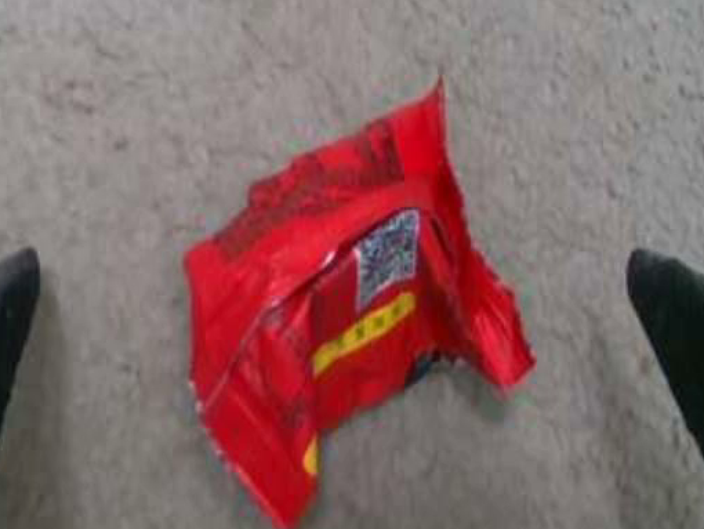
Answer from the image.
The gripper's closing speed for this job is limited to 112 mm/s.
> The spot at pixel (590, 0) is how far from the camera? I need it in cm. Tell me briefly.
It's 18.4 centimetres away.
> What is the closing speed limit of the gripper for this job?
112 mm/s
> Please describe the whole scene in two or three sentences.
A creased red wrapper with a square black-and-white code and a yellow strip rests on a plain grey, slightly rough surface. The dark tips of two gripper fingers are visible at the left and right edges, on either side of the wrapper. No other objects are visible nearby.
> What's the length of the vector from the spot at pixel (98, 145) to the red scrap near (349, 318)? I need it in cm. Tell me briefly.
Best guess: 5.7 centimetres.
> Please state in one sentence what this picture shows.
The picture shows a crumpled red wrapper lying on a grey surface between two dark gripper fingers.
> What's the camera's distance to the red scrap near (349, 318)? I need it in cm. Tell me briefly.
That's 11.9 centimetres.
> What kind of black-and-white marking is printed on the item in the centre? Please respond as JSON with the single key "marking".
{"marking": "QR code"}
